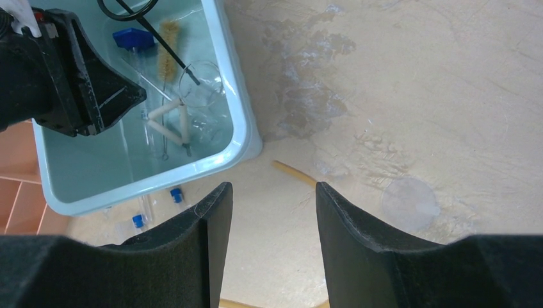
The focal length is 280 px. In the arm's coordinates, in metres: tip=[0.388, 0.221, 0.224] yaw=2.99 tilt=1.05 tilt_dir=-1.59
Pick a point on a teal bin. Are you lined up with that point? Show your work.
Teal bin: pixel (98, 171)
Going straight down, the gripper lands at: (312, 192)
Offset right in the image ≈ -0.231 m
Offset up in the image ≈ 0.021 m
Image right, in the arm's axes = (cos(yaw), sin(yaw)) = (cos(2.99), sin(2.99)) = (-0.989, 0.151)
Image up, in the arm's axes = (-sin(yaw), cos(yaw)) = (-0.151, -0.989)
Move = offset right × image right + offset up × image up = -0.231 × (-0.989, 0.151) + 0.021 × (-0.151, -0.989) = (0.225, -0.056) m
Goal = tip + move = (0.388, 0.221) + (0.225, -0.056) = (0.613, 0.165) m
Distance to move = √(0.225² + (-0.056)²) = 0.232 m
Lined up (within 0.02 m)? 0.232 ≥ 0.02, so no
